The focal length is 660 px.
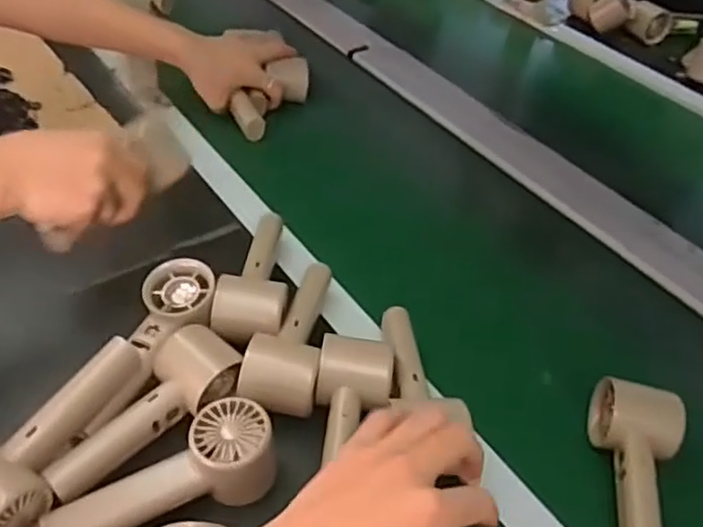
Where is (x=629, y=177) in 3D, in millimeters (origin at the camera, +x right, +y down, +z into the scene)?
(515, -159, 1225)

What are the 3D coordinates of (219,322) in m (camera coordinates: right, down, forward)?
(-0.106, 0.047, 0.525)

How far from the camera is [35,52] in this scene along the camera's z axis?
880 mm

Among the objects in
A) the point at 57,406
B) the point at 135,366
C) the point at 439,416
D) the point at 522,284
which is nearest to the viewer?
the point at 439,416

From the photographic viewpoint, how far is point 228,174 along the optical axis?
731 millimetres

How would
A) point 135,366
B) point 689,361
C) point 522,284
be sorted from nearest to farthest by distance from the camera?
1. point 135,366
2. point 689,361
3. point 522,284

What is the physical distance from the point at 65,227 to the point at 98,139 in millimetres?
77

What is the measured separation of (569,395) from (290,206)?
0.388 m

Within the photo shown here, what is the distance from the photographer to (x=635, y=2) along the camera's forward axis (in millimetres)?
1110

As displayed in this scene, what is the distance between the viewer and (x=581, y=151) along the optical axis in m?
1.280

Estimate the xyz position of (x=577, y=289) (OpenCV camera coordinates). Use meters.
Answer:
(0.252, 0.029, 0.733)

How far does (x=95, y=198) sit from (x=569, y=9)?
963mm

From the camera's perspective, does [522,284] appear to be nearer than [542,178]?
Yes

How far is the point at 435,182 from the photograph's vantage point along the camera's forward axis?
0.824 m

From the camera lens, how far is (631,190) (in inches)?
48.46

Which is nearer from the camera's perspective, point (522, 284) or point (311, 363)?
point (311, 363)

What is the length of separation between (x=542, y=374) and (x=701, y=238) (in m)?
0.602

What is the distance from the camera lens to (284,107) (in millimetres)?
868

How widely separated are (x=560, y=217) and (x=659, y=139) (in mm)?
495

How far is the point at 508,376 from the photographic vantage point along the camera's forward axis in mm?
709

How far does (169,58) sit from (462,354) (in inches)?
19.32

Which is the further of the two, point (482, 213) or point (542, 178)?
point (542, 178)

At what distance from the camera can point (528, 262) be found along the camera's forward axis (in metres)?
0.765
